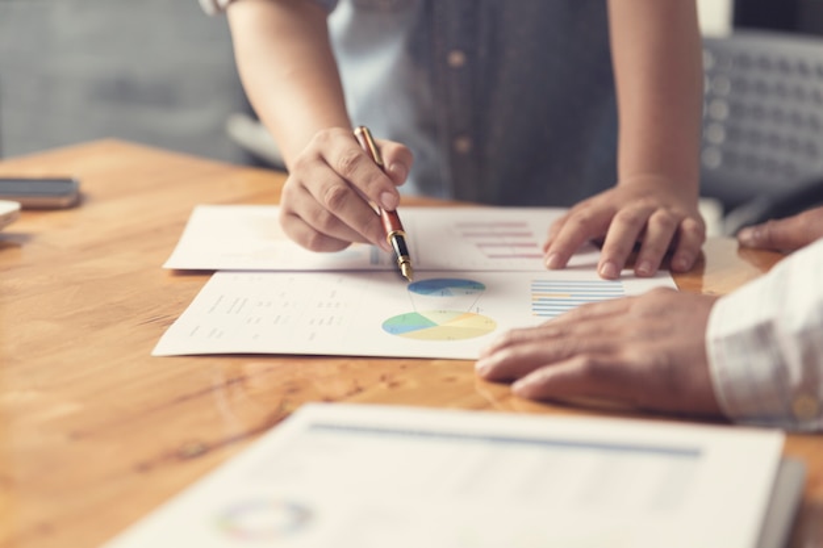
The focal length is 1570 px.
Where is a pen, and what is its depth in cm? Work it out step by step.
Pixel: (388, 216)
Edge pixels: (362, 126), (409, 280)
Size in the image = √((409 - 362)² + (280 - 126)²) = 161 px
Real size ≈ 10.5 cm
Distance = focal length · real size / size in the image = 1570 · 10.5 / 161 = 102.4 cm
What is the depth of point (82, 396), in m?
0.846
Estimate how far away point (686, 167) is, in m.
1.161
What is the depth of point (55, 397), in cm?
84.6
